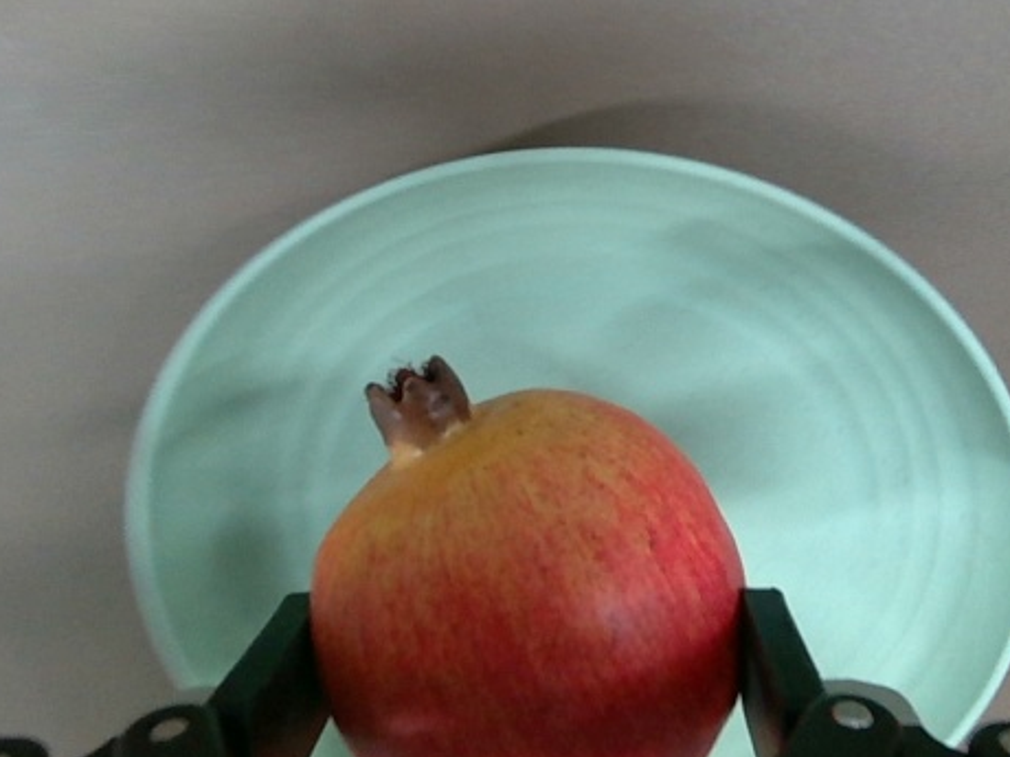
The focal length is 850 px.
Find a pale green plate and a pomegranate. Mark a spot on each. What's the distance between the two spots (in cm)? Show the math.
Pale green plate: pixel (670, 288), depth ≈ 20.4 cm
Pomegranate: pixel (530, 580), depth ≈ 12.4 cm
Gap in the image plane ≈ 5.3 cm
Depth gap = 20.4 − 12.4 = 8.0 cm
Total distance = √(gap in the image plane² + depth gap²) = √(5.3² + 8.0²) = 9.6 cm
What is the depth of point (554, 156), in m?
0.176
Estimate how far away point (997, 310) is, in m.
0.212
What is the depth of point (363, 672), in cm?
12.9
